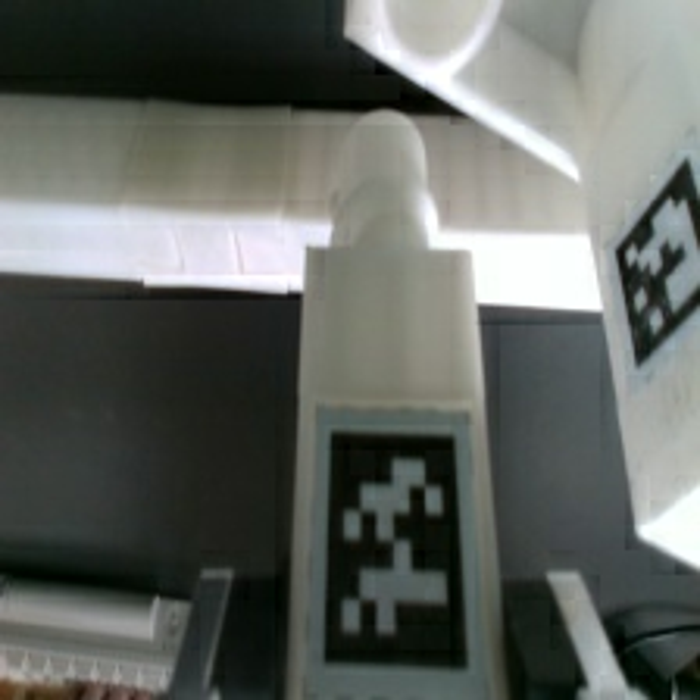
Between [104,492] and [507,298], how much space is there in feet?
0.915

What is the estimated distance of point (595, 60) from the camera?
148 mm

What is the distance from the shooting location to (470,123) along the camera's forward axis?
0.562ft

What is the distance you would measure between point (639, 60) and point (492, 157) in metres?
0.047

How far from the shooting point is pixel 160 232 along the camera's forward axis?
16.2 cm

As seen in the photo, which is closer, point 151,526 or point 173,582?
point 151,526

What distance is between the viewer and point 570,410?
0.252m

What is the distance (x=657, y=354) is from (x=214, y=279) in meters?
0.132

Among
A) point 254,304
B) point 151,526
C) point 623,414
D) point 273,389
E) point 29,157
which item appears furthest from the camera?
point 151,526

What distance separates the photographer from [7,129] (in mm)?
168

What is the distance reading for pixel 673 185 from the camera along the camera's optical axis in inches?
4.52

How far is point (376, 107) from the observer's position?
0.171 m

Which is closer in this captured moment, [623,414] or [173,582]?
[623,414]

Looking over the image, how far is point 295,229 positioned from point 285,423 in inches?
4.95

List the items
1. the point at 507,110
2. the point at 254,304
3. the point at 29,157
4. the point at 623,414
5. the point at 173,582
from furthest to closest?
the point at 173,582 → the point at 254,304 → the point at 29,157 → the point at 507,110 → the point at 623,414

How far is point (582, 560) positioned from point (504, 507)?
0.073 m

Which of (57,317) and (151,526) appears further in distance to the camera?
(151,526)

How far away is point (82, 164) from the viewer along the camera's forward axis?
166mm

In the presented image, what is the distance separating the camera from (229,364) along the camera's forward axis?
0.250m

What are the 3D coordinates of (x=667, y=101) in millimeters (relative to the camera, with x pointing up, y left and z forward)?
(33, -76, 120)

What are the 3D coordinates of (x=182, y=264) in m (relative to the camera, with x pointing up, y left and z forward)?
(0.015, 0.059, 0.169)

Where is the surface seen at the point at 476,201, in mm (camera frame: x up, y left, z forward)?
(26, -40, 162)
